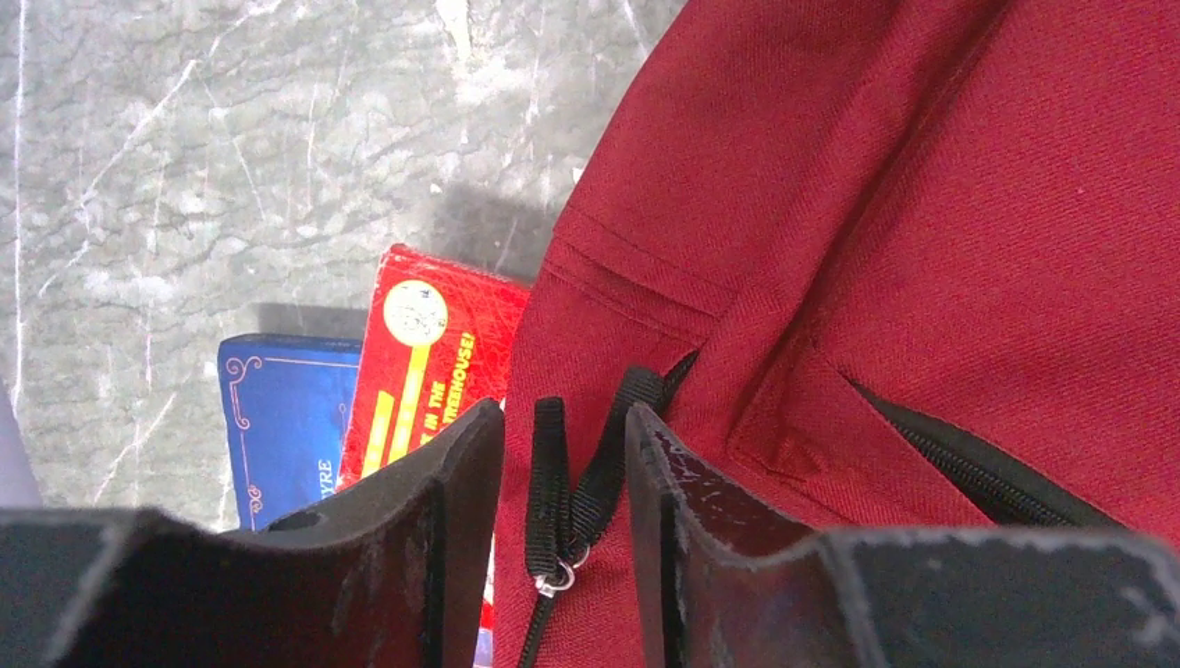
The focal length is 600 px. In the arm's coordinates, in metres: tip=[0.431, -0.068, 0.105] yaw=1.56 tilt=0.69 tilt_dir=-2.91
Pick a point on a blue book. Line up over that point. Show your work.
Blue book: pixel (288, 375)
Spot straight below the gripper: (586, 375)
Offset right in the picture ≈ -0.133 m
Offset up in the picture ≈ -0.021 m
Picture right, in the arm's axes = (cos(yaw), sin(yaw)) = (cos(1.56), sin(1.56)) = (0.011, 1.000)
Picture up, in the arm's axes = (-sin(yaw), cos(yaw)) = (-1.000, 0.011)
Move = offset right * picture right + offset up * picture up = -0.133 * (0.011, 1.000) + (-0.021) * (-1.000, 0.011) = (0.020, -0.133) m
New position = tip + move = (0.431, -0.068) + (0.020, -0.133) = (0.451, -0.201) m
Distance to move = sqrt(0.020^2 + (-0.133)^2) = 0.134 m
Lined up already (within 0.02 m)? 0.134 >= 0.02, so no
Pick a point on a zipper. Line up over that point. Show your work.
Zipper: pixel (1017, 497)
Spot straight below the gripper: (586, 375)
Offset right in the picture ≈ 0.111 m
Offset up in the picture ≈ -0.020 m
Picture right, in the arm's axes = (cos(yaw), sin(yaw)) = (cos(1.56), sin(1.56)) = (0.011, 1.000)
Picture up, in the arm's axes = (-sin(yaw), cos(yaw)) = (-1.000, 0.011)
Move = offset right * picture right + offset up * picture up = 0.111 * (0.011, 1.000) + (-0.020) * (-1.000, 0.011) = (0.021, 0.111) m
New position = tip + move = (0.431, -0.068) + (0.021, 0.111) = (0.452, 0.043) m
Distance to move = sqrt(0.021^2 + 0.111^2) = 0.113 m
Lined up already (within 0.02 m)? 0.113 >= 0.02, so no
